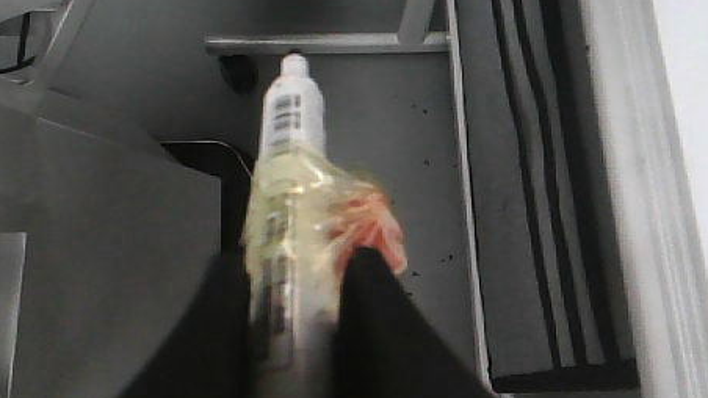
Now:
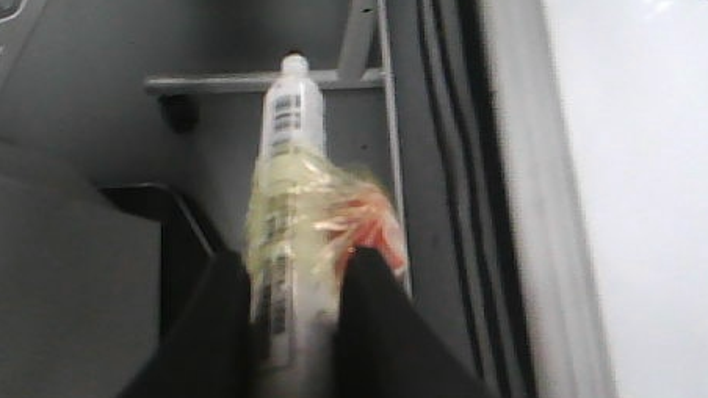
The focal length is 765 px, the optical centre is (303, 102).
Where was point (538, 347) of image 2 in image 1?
[629, 309]
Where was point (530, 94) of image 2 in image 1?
[627, 49]
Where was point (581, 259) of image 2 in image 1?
[679, 221]
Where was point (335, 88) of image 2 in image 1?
[396, 52]
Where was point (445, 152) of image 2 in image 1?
[516, 115]
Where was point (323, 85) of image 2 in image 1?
[383, 50]
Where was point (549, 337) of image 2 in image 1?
[641, 300]
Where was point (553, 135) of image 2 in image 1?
[652, 92]
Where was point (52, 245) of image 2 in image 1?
[117, 197]
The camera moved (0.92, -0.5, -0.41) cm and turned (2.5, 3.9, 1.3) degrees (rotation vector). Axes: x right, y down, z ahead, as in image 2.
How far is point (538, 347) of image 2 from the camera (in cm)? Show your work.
Match in image 1: (629, 309)
Lens distortion: small
Without the rotation = (629, 309) rotated by (-2.5, -3.9, -1.3) degrees = (578, 332)
Disparity in x = 578 - 538 = 40 px
Pixels from centre = 578 - 303 = 275 px
Depth = (focal length * move right - pixels from centre * move ahead) / disparity = (765 * 0.92 - 275 * (-0.41)) / 40 = (703.8 - (-112.75)) / 40 = 816.55 / 40 = 20.4 cm
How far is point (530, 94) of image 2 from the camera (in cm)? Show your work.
Match in image 1: (627, 49)
Lens distortion: small
Without the rotation = (627, 49) rotated by (-2.5, -3.9, -1.3) degrees = (566, 77)
Disparity in x = 566 - 530 = 36 px
Pixels from centre = 566 - 303 = 263 px
Depth = (focal length * move right - pixels from centre * move ahead) / disparity = (765 * 0.92 - 263 * (-0.41)) / 36 = (703.8 - (-107.83)) / 36 = 811.63 / 36 = 22.5 cm
